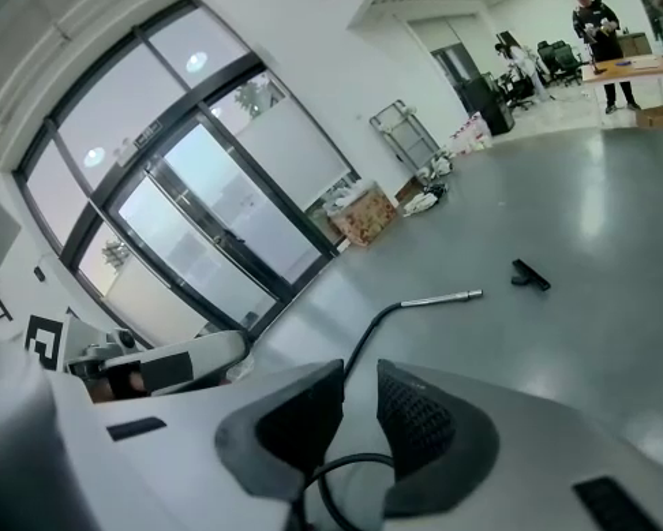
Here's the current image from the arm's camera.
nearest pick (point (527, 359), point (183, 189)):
Point (527, 359).
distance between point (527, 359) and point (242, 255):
2.6 meters.
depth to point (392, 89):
2.1 meters.
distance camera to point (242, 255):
2.4 meters.
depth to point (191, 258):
2.2 meters.
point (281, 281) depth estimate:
2.6 meters.
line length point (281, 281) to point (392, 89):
2.9 meters.
